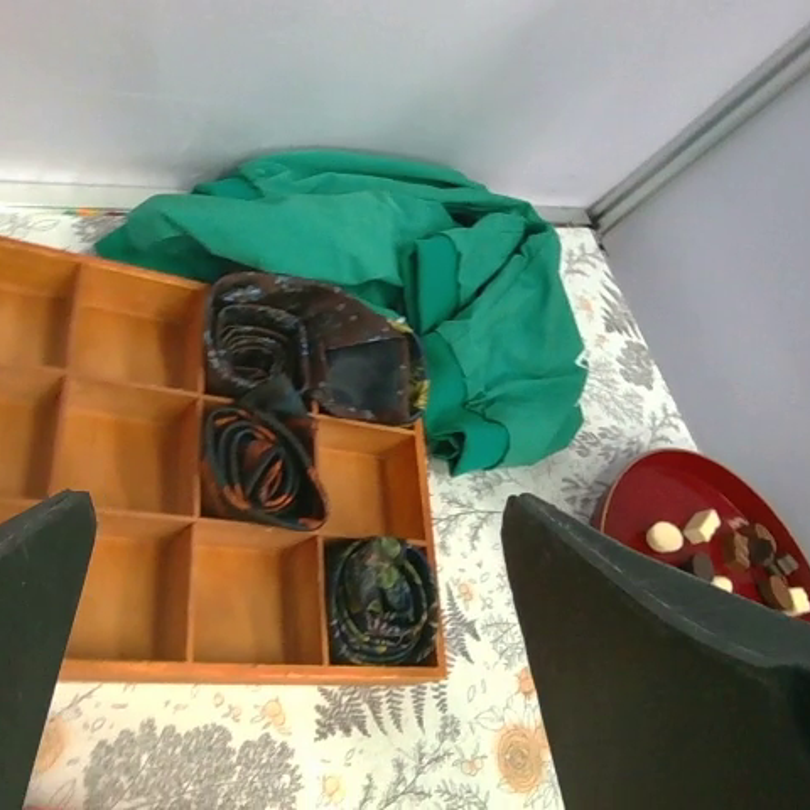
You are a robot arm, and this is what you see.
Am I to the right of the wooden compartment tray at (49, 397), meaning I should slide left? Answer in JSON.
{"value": true}
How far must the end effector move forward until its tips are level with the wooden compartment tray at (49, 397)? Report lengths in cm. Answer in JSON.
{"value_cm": 21.8}
